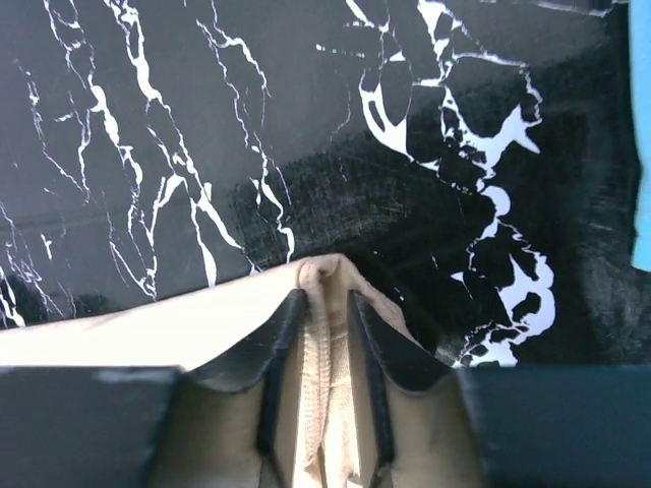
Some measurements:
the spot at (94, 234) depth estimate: 0.219 m
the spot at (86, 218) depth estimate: 0.219 m
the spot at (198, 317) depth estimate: 0.184 m
